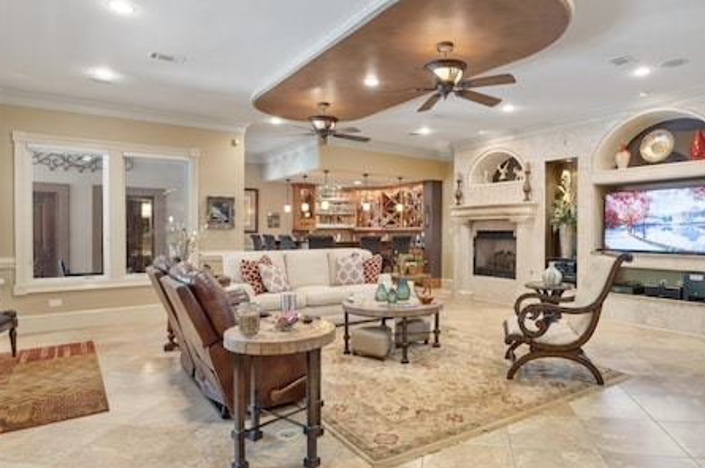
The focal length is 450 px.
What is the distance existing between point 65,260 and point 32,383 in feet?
19.3

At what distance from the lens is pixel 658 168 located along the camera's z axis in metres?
5.27

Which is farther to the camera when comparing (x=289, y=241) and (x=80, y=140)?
(x=289, y=241)

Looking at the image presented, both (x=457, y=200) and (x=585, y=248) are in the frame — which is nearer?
(x=585, y=248)

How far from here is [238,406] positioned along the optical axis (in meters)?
2.51

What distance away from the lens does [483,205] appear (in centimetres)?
770

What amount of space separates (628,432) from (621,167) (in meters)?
4.26

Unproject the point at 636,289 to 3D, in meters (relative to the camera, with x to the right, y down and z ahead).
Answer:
(3.84, 0.75, 5.61)

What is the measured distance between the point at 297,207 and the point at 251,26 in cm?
822

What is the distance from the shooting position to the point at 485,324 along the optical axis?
5814 mm

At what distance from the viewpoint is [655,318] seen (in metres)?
5.31

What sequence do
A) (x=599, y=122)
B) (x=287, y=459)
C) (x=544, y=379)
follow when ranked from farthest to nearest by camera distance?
(x=599, y=122)
(x=544, y=379)
(x=287, y=459)

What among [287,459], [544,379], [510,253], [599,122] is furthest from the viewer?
[510,253]

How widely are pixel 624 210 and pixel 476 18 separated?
4.12 metres

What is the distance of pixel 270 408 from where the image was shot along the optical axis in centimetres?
317

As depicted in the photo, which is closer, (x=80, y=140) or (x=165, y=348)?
(x=165, y=348)

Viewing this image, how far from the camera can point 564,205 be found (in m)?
6.62

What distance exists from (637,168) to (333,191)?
5.86m

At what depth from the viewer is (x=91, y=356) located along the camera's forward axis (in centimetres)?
484

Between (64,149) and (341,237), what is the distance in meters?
7.42

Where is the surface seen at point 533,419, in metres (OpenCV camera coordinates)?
(1.22, 1.25, 2.88)

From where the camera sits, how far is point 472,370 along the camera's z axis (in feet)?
12.8

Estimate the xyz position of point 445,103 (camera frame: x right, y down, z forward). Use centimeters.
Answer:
(127, -173, 590)
